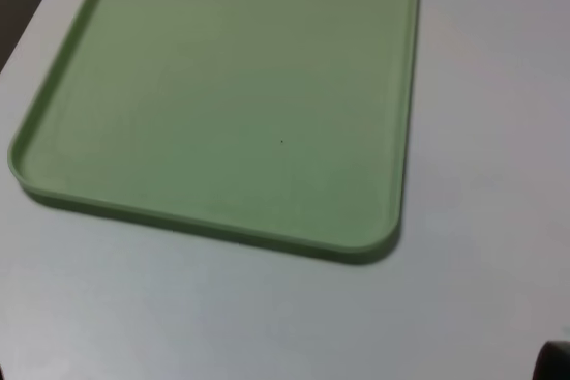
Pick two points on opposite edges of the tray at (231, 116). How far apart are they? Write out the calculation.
Real size: about 27.1 cm
Opposite edges: (36, 96), (407, 129)
Size in pixels = sqrt((407 - 36)^2 + (129 - 96)^2) = 372 px
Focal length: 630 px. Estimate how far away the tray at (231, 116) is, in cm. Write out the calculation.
Distance from the camera = focal length * real size / size in pixels = 630 * 27.1 / 372 = 45.9 cm
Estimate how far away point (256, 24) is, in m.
0.517
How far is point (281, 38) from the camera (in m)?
0.509
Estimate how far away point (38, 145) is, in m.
0.444
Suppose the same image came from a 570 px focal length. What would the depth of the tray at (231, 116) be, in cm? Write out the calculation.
Distance from the camera = focal length * real size / size in pixels = 570 * 27.1 / 372 = 41.5 cm
